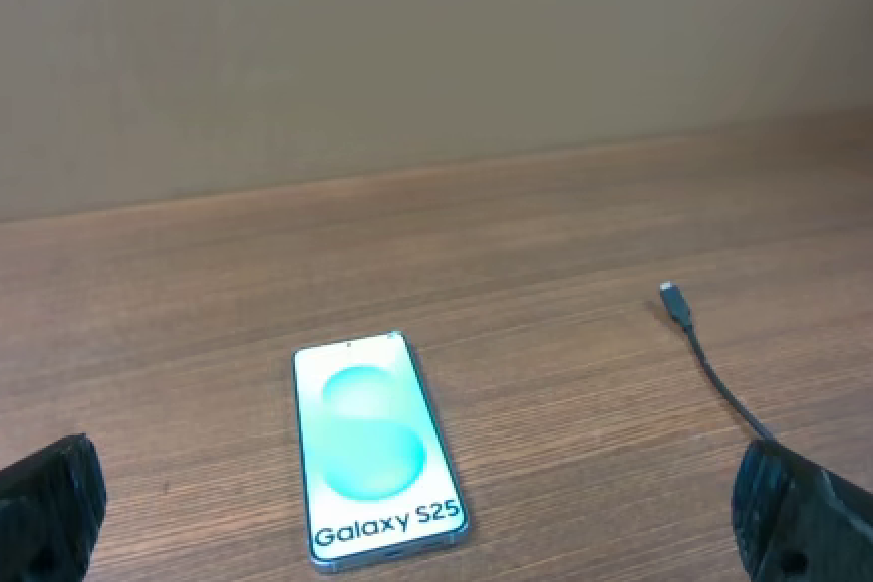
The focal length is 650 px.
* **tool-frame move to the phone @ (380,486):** left: 2.2 cm, down: 16.3 cm and forward: 14.9 cm
